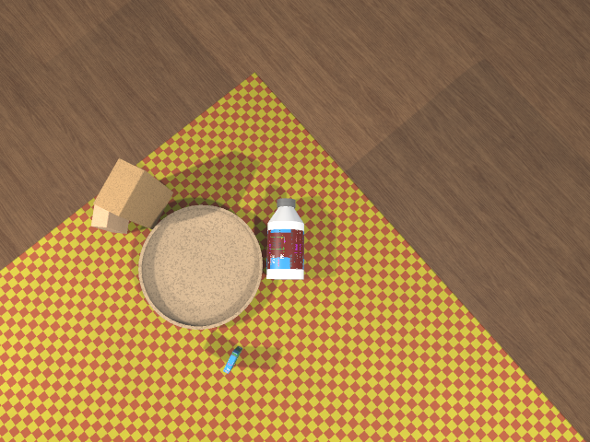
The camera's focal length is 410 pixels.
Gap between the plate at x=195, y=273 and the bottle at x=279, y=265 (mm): 7
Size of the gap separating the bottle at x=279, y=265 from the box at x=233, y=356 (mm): 116
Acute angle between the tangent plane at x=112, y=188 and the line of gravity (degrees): 90
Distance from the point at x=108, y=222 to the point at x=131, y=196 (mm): 87
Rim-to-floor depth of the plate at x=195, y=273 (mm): 22
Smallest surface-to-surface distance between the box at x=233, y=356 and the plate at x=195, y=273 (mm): 41
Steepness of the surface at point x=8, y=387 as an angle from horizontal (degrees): 0
